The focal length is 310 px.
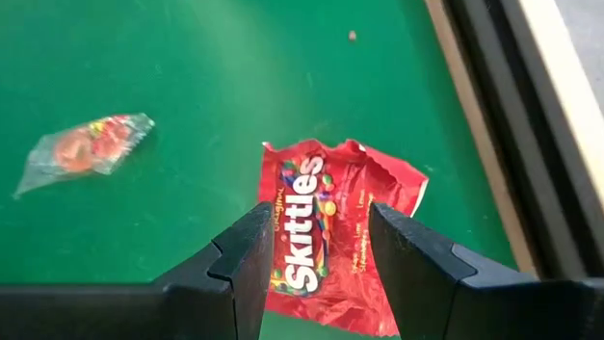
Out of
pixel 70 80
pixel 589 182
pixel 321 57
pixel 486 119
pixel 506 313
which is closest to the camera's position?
pixel 506 313

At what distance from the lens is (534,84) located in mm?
123

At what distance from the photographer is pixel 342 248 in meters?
0.130

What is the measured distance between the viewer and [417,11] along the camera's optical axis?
14.9 centimetres

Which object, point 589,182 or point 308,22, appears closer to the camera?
point 589,182

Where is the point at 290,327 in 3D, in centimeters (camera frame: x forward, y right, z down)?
(14.3, -0.5, 7.2)

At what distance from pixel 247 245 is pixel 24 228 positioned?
181 millimetres

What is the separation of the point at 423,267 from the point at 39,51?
24.8 centimetres

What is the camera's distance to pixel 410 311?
0.255ft

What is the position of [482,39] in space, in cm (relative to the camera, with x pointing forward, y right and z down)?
(13.3, 7.8, -5.6)

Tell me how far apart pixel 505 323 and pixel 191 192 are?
0.471 ft

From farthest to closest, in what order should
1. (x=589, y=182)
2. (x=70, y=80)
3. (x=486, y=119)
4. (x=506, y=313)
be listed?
(x=70, y=80), (x=486, y=119), (x=589, y=182), (x=506, y=313)

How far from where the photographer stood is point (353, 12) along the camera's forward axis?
15.6 cm

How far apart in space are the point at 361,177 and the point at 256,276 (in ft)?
0.217

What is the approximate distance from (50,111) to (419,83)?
21.0 centimetres

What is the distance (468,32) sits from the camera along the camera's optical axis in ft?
0.453

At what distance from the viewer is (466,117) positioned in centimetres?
13.9

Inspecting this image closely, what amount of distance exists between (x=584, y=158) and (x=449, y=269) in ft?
0.311

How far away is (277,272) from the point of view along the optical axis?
0.445ft

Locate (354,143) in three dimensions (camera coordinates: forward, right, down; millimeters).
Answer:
(133, 22, -11)

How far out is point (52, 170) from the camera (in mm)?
178

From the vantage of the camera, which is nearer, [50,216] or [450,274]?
[450,274]

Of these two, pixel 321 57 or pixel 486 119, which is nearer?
pixel 486 119
